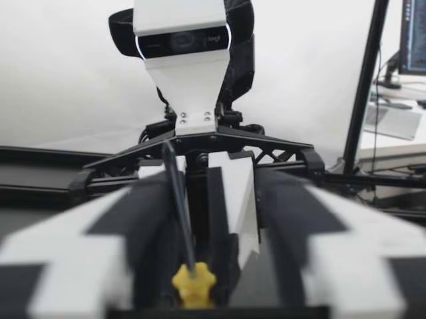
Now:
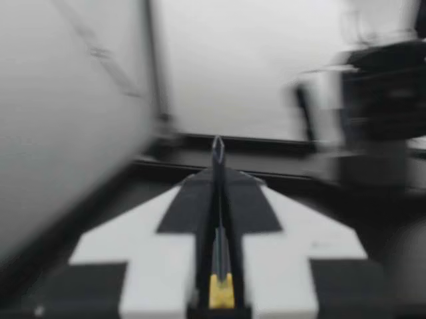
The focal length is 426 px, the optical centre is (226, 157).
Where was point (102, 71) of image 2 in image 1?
out of view
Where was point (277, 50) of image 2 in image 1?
[108, 59]
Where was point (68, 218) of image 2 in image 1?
out of view
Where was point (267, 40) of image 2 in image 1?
[96, 49]
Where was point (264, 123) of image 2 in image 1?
[94, 135]
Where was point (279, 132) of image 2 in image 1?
[110, 145]
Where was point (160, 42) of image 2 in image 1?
out of view
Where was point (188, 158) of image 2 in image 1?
[1, 174]
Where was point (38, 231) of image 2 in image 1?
out of view
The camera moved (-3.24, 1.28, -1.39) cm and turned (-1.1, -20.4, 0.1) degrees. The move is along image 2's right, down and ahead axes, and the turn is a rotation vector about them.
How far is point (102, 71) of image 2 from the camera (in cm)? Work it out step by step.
In image 1: out of view, so can't triangulate
Depth by eye ≈ 69.5 cm
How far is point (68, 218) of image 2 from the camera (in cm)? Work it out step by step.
In image 1: out of view, so can't triangulate
Depth by eye ≈ 59.7 cm
